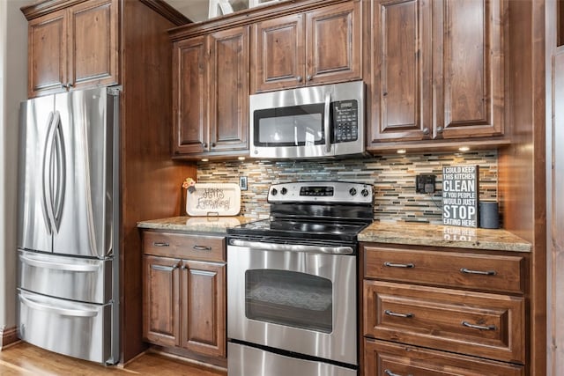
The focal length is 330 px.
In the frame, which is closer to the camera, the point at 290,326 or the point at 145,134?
the point at 290,326

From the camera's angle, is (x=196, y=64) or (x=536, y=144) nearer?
(x=536, y=144)

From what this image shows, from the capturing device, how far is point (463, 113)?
178cm

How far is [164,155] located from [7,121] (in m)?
1.18

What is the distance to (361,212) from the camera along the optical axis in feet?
7.25

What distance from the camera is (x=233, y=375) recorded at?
199 centimetres

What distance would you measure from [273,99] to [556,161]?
1531 mm

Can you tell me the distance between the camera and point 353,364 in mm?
1707

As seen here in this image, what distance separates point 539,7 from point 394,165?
3.61 feet

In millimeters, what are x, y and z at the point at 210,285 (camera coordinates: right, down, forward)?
(-457, 623, 2072)

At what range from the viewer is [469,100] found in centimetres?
177

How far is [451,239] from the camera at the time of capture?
1535 millimetres

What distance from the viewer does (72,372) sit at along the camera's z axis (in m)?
2.14

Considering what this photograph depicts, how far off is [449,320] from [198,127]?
2.02 meters

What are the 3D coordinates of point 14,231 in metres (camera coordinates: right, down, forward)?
(-2.05, 0.33, 2.50)

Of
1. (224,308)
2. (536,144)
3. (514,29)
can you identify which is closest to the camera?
(536,144)

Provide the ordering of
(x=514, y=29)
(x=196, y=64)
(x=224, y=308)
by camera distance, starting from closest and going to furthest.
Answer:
(x=514, y=29), (x=224, y=308), (x=196, y=64)

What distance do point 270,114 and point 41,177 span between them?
171cm

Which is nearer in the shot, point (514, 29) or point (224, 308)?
point (514, 29)

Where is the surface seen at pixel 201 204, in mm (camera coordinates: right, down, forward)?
(-662, 137, 2672)

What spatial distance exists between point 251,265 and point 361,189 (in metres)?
0.90

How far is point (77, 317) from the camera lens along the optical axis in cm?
217

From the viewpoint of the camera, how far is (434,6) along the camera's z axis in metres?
1.83
